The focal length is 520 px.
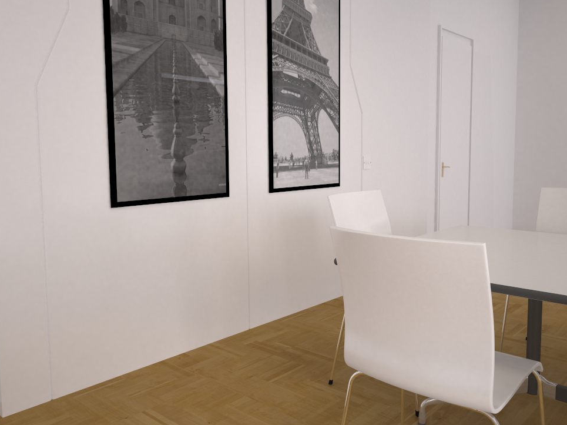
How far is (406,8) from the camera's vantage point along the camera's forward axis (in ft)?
15.1

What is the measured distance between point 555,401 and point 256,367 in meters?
1.45

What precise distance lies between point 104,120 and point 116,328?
106 centimetres

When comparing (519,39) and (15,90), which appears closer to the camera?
(15,90)

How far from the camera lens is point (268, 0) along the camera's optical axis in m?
3.31

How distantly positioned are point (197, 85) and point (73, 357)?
156cm

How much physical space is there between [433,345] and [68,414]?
5.64 feet

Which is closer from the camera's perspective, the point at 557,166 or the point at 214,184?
the point at 214,184

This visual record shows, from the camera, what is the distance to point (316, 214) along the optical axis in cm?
385

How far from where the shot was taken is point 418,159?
4.95 metres

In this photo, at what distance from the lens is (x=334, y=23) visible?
3810 mm

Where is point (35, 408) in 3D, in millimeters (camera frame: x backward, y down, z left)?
(-2401, 888, 1126)

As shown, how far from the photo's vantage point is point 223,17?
3.05 meters

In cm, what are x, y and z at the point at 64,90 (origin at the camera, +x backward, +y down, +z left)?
(-240, -56, 101)

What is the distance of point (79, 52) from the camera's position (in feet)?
7.99

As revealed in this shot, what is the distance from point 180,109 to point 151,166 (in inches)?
14.3

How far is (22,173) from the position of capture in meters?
2.30

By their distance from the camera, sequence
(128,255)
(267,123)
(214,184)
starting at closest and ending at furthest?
(128,255)
(214,184)
(267,123)

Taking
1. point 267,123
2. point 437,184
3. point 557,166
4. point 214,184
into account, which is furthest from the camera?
point 557,166

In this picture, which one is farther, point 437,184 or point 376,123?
point 437,184

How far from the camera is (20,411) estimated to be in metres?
2.37

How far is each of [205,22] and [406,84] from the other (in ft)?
7.65

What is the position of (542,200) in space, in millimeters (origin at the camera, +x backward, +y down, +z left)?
(-3044, -69, -1521)
